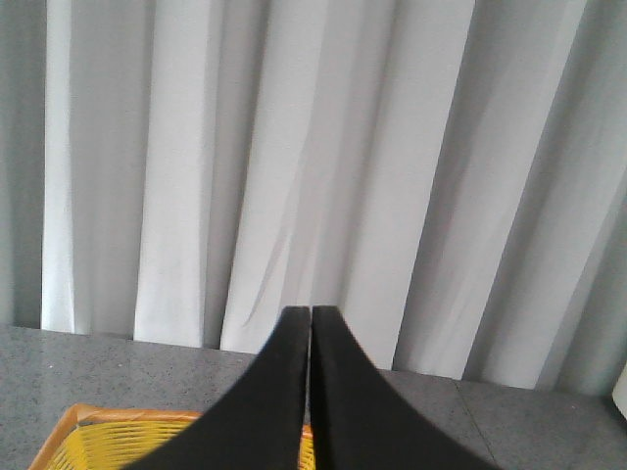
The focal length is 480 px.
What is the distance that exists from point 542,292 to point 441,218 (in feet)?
0.694

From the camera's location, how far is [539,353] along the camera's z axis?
0.810 meters

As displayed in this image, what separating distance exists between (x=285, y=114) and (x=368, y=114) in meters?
0.127

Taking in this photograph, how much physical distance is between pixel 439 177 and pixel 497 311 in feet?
0.885

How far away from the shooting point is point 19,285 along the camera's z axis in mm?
728

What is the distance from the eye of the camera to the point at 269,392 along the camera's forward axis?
75 millimetres

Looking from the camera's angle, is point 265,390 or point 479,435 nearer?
point 265,390

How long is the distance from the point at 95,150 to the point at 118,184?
0.058 meters

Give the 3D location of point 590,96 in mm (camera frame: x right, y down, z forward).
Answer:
(386, -175, 671)

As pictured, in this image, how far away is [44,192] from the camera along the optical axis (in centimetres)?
65.6

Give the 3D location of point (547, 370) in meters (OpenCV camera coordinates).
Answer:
(0.409, 0.254, 0.841)

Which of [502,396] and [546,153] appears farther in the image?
[502,396]

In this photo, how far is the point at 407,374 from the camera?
2.617 feet

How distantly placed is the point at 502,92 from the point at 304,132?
10.58 inches

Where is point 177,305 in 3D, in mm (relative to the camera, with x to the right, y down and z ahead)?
(-199, 122, 724)

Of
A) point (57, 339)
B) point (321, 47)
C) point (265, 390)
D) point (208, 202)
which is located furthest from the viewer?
point (57, 339)

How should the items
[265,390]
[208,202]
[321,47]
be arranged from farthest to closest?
[208,202] → [321,47] → [265,390]

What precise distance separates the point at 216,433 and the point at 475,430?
73.9cm

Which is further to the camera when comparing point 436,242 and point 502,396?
point 502,396

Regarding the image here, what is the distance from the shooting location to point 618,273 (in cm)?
76.9

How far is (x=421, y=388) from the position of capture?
2.531 feet

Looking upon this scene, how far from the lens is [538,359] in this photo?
32.06 inches

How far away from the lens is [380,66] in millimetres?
654
